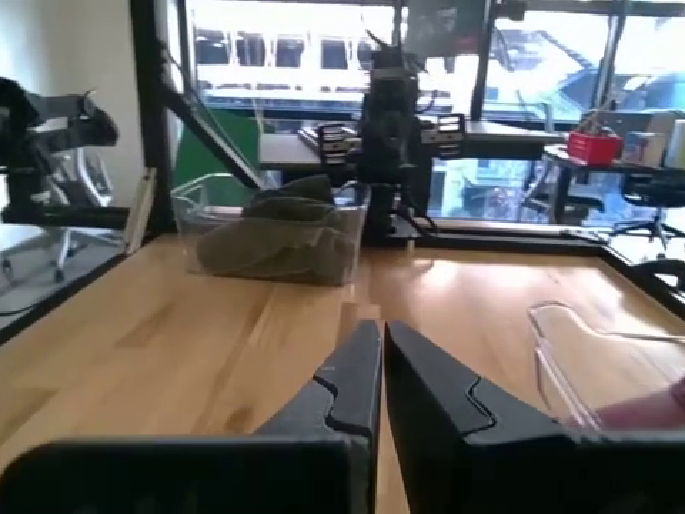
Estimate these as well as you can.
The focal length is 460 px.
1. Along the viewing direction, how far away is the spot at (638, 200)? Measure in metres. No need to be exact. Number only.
3.33
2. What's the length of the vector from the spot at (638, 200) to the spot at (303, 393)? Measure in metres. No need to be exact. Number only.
3.94
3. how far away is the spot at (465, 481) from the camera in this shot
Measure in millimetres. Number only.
57
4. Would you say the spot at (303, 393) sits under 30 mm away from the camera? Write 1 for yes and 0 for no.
0
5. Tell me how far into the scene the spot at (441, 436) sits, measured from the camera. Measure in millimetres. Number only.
65
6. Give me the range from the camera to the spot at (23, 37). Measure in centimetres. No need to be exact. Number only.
300
